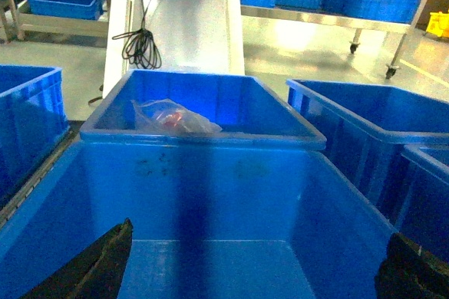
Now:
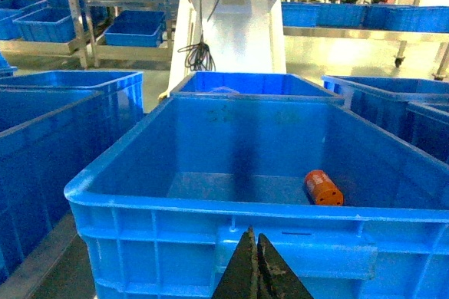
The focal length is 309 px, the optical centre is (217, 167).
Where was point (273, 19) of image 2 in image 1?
[230, 4]
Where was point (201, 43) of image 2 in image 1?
[142, 29]
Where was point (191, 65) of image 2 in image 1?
[130, 56]
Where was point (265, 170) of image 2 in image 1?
[220, 233]
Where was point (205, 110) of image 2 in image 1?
[134, 159]
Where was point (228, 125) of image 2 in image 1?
[169, 179]
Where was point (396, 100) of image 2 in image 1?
[387, 142]
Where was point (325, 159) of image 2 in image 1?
[299, 221]
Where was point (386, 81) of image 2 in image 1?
[357, 89]
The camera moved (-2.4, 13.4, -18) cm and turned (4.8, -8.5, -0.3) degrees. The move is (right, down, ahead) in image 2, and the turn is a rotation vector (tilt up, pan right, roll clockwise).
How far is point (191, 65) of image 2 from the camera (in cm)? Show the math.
Same point in image 1: (130, 56)
Lens distortion: small
With the camera's turn undone = (130, 56) rotated by (-4.8, 8.5, 0.3) degrees = (180, 87)
Shift in y = 87 - 65 = 22 px
Pixels from centre = 87 - 167 = -80 px
Depth = (focal length * move down - pixels from centre * move ahead) / shift = (309 * 13.4 - (-80) * (-18)) / 22 = (4140.6 - 1440) / 22 = 2700.6 / 22 = 122.8 cm
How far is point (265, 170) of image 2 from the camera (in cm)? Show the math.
Same point in image 1: (220, 233)
Lens distortion: small
With the camera's turn undone = (220, 233) rotated by (-4.8, 8.5, 0.3) degrees = (266, 262)
Shift in y = 262 - 170 = 92 px
Pixels from centre = 262 - 167 = 95 px
Depth = (focal length * move down - pixels from centre * move ahead) / shift = (309 * 13.4 - 95 * (-18)) / 92 = (4140.6 - (-1710)) / 92 = 5850.6 / 92 = 63.6 cm
